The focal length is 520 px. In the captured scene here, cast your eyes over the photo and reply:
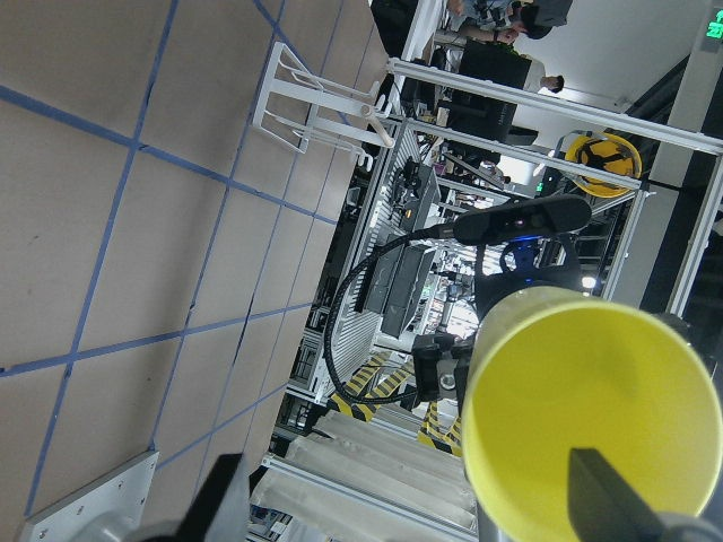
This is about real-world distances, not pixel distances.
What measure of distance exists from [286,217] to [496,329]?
2.967 feet

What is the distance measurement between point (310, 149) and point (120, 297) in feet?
1.89

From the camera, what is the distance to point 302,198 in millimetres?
1138

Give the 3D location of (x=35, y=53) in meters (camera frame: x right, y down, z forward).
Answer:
(-0.259, -0.173, 0.411)

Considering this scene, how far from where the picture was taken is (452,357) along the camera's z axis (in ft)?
0.88

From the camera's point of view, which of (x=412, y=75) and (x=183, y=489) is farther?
(x=412, y=75)

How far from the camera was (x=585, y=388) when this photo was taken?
22.2 centimetres

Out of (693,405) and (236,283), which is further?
(236,283)

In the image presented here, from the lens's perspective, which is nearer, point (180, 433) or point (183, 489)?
point (180, 433)

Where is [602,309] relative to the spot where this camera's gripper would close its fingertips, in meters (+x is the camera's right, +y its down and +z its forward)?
(0.077, -0.044, 0.037)

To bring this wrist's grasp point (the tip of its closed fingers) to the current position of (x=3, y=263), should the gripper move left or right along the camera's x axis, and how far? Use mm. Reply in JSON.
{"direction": "left", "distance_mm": 320}

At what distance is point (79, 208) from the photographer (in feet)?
1.68

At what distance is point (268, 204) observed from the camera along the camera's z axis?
968mm

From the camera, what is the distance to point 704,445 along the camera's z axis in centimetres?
17.2

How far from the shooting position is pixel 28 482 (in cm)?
56.8

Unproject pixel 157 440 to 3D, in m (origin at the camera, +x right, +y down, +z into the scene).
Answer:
(-0.331, 0.268, 0.836)

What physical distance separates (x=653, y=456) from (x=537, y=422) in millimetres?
47

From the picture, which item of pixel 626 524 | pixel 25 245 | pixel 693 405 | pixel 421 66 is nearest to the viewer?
pixel 626 524

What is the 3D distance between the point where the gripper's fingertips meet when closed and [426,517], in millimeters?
1669

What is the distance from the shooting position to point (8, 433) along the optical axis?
514 millimetres

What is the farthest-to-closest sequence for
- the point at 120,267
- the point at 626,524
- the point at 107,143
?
the point at 120,267, the point at 107,143, the point at 626,524

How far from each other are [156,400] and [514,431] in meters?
0.69

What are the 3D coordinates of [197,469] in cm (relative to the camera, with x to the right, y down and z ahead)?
(-33.4, 39.2, 104.5)

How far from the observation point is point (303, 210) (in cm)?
116.6

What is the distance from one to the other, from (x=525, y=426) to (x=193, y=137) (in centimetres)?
57.2

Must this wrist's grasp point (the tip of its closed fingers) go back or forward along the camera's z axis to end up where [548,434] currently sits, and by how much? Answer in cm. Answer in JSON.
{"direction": "forward", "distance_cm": 6.1}
